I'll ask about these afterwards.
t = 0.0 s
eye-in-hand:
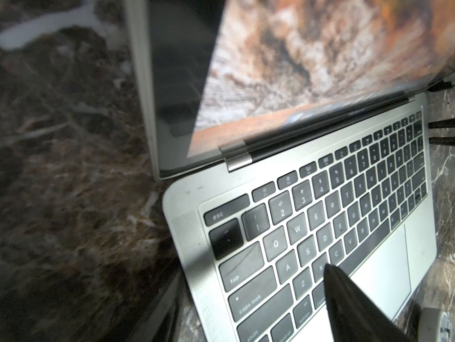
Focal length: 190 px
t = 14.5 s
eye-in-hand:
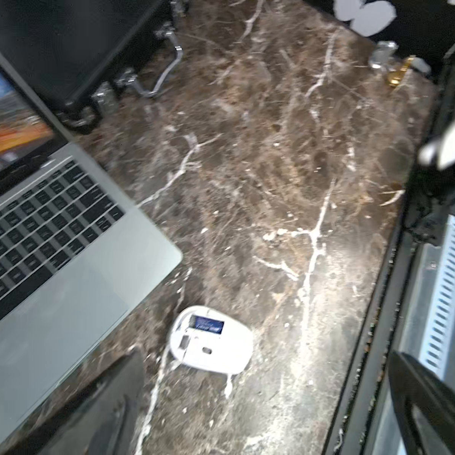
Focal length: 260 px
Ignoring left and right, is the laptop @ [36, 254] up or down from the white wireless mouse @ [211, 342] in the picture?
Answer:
up
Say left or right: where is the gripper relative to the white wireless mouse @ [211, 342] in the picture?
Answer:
right
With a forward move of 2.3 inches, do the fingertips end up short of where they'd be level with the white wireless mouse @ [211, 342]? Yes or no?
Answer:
yes
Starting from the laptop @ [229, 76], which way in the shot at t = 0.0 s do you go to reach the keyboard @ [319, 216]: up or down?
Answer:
down
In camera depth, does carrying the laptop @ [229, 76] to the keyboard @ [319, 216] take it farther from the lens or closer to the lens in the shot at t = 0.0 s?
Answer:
farther
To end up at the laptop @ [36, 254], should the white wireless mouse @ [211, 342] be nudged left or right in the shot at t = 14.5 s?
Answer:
left
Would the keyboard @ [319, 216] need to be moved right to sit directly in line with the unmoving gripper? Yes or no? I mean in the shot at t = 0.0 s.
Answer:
no
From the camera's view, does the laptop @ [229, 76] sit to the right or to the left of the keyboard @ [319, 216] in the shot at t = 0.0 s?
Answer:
left
